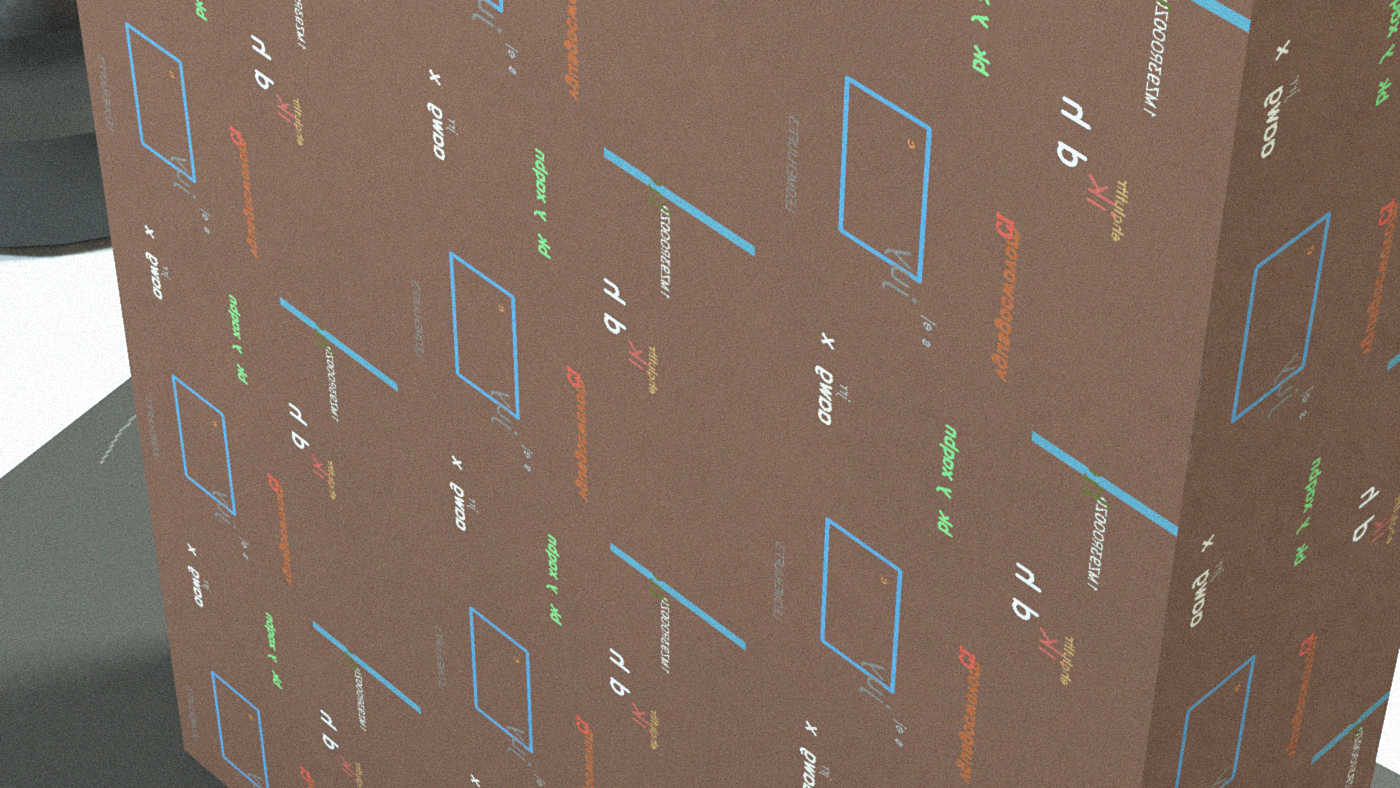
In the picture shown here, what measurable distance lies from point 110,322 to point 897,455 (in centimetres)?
32.1

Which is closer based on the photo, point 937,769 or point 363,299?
point 937,769

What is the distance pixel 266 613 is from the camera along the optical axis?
1.842 ft

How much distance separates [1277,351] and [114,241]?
0.220 metres

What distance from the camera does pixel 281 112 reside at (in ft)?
1.561

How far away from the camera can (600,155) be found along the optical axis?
1.389 feet

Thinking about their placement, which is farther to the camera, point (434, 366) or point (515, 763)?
point (515, 763)

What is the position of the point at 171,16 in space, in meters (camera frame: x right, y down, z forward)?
(-0.072, -0.052, 0.485)

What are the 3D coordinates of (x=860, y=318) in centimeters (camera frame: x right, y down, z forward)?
(1.8, -0.9, 40.1)

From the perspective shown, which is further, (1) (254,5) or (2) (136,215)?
(2) (136,215)

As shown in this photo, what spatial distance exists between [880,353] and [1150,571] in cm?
4.1

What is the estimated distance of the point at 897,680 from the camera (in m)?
0.434

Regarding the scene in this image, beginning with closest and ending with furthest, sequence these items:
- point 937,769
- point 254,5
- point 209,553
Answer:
point 937,769
point 254,5
point 209,553

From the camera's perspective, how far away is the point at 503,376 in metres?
0.468

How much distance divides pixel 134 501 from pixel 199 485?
108 millimetres

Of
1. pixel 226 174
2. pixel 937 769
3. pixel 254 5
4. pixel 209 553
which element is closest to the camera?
pixel 937 769

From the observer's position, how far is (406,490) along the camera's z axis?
0.505 metres

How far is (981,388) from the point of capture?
0.391 metres

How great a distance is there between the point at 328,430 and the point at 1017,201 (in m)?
0.170

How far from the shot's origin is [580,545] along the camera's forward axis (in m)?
0.475

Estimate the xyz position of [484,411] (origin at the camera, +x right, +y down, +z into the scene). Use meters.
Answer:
(-0.029, 0.002, 0.476)

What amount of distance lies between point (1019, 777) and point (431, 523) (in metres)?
0.114

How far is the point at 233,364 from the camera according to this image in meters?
0.525
